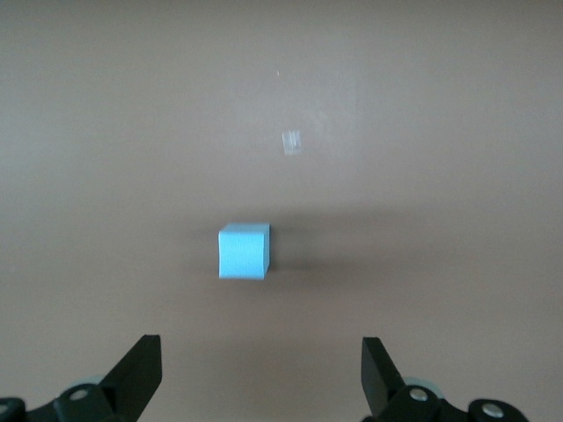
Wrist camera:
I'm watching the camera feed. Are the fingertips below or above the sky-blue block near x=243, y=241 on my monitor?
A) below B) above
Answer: A)
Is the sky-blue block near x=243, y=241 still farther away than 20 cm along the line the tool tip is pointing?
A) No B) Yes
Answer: B)
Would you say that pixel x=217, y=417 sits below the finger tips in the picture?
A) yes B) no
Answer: A)
